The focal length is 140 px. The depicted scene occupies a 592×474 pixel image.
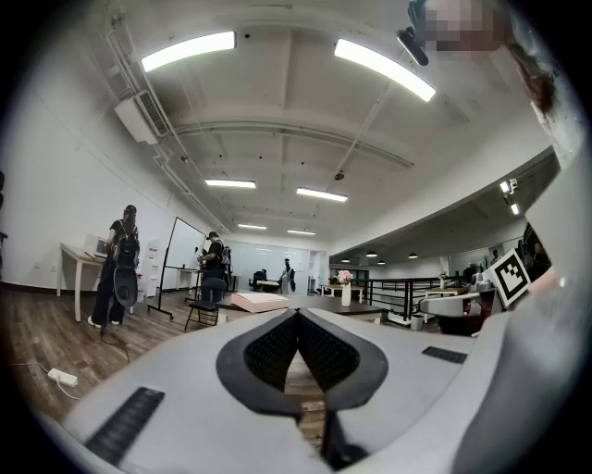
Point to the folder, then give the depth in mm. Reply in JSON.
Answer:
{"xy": [262, 301], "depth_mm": 781}

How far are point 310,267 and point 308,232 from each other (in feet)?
5.462

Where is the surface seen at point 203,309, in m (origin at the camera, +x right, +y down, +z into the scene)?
(-1.292, 1.001, 1.595)

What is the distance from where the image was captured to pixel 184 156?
82.52 inches

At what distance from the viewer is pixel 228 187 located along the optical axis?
447.2cm

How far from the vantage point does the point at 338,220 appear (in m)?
6.527

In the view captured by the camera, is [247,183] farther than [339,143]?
Yes

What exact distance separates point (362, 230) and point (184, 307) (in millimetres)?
5419

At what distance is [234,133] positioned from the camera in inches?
97.40

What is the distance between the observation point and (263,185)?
4361 millimetres

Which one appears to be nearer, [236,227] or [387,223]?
[387,223]

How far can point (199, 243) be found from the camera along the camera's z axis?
2896 mm

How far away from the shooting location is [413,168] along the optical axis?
2.499 m

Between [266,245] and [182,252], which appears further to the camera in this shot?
[266,245]

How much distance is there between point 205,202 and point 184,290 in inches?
125.29

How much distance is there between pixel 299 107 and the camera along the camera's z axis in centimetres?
181.9

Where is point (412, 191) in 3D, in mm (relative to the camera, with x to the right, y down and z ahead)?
(2577, -1040, 2550)

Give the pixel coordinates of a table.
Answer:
(328,305)

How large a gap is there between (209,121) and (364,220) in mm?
4940
